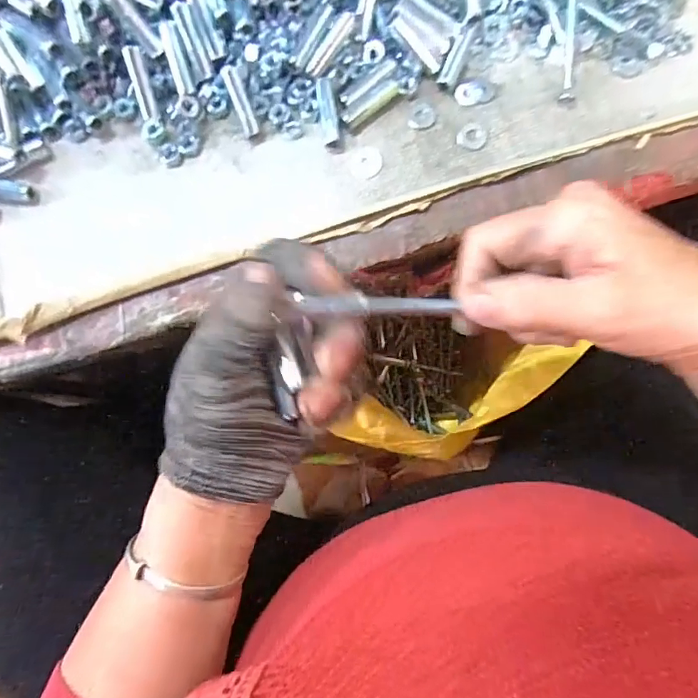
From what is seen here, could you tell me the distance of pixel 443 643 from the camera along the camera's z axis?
0.653 feet

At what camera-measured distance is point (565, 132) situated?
1.036 feet

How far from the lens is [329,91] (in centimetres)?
31.3

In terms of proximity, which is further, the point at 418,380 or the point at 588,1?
the point at 418,380

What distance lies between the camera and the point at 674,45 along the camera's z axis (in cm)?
31.9

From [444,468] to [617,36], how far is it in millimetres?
345

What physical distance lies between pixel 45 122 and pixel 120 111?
4.7cm

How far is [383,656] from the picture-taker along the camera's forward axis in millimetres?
199

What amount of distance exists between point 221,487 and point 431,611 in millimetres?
113

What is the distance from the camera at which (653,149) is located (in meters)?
0.314

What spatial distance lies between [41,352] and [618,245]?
33.1 centimetres

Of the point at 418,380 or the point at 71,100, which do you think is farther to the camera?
the point at 418,380

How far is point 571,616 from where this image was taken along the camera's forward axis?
197 mm

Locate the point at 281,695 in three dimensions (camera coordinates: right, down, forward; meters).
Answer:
(-0.026, 0.134, 0.191)

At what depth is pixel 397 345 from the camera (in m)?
0.608

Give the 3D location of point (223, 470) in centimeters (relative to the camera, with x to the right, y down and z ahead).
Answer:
(-6.1, 5.9, 23.8)

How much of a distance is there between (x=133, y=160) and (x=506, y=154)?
0.246m

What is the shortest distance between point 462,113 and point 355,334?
0.603 feet

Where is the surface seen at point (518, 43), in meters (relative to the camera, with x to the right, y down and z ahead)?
(0.113, -0.203, 0.327)

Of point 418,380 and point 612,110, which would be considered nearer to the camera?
point 612,110

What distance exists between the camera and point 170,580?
9.82 inches
